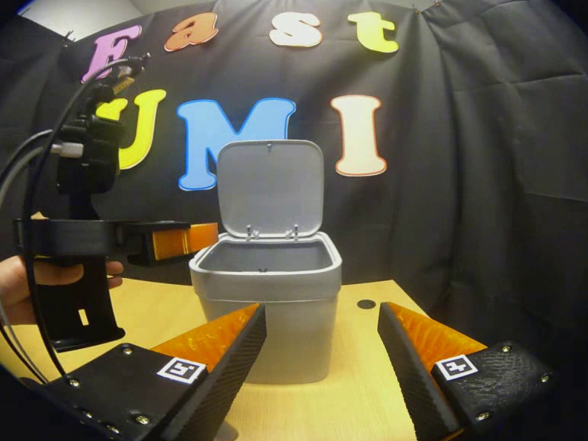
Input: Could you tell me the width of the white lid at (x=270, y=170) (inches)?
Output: 7.7 in, roughly.
